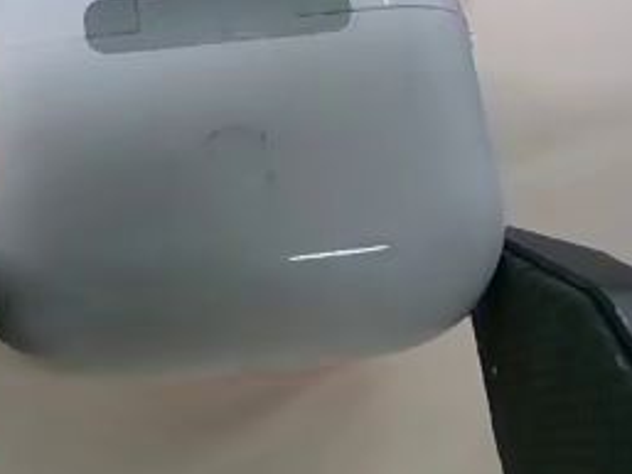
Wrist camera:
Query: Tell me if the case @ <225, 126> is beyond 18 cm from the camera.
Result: no
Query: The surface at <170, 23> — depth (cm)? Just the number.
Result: 8.7
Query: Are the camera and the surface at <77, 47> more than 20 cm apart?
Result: no
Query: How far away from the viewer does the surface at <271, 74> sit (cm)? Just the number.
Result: 8.8
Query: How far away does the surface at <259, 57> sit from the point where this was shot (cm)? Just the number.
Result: 8.8
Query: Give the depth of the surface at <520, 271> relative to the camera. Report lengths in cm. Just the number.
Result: 9.4
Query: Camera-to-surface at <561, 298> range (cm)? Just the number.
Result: 8.4
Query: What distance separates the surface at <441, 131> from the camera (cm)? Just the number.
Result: 9.2
